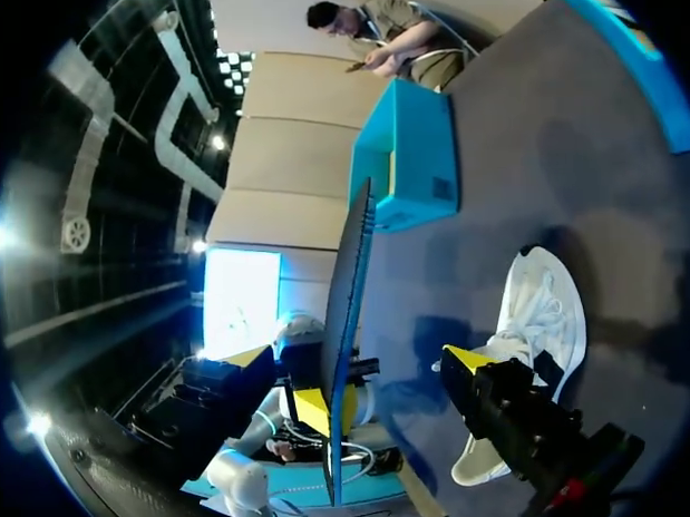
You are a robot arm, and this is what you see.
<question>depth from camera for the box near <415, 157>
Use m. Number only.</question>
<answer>0.39</answer>
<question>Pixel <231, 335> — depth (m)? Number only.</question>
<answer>1.69</answer>
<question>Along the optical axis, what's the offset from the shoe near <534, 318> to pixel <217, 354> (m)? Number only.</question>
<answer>1.48</answer>
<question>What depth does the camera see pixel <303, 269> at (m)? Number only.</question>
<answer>1.93</answer>
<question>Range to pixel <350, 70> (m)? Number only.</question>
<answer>0.90</answer>
